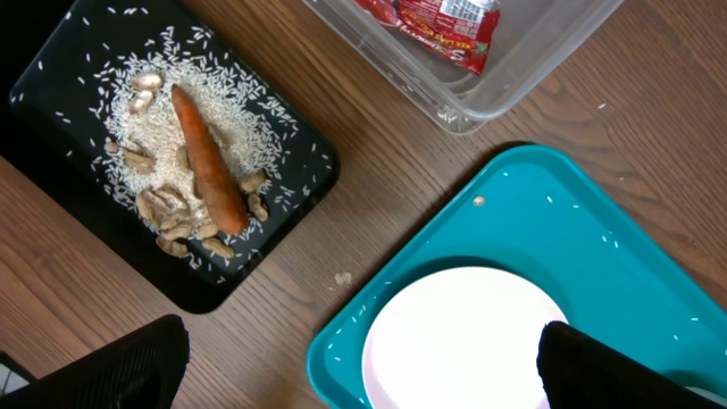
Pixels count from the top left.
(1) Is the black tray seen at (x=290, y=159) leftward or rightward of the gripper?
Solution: Left.
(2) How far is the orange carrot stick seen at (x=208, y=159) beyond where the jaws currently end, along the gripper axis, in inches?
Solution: Around 8.4in.
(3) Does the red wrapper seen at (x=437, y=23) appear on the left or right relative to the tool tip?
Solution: Right.
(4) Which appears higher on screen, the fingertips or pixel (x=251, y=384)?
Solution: The fingertips.
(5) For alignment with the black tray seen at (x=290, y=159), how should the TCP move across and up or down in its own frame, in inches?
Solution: Left by 2.5in / down by 1.2in.
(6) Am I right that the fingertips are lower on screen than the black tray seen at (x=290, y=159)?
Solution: Yes.
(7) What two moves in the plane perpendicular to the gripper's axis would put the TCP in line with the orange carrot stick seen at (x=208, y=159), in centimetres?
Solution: Left by 12.6cm / down by 2.5cm.
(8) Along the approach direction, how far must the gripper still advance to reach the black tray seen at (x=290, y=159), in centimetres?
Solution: Around 22.9cm.
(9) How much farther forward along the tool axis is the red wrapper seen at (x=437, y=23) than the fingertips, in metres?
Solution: Around 0.233m.
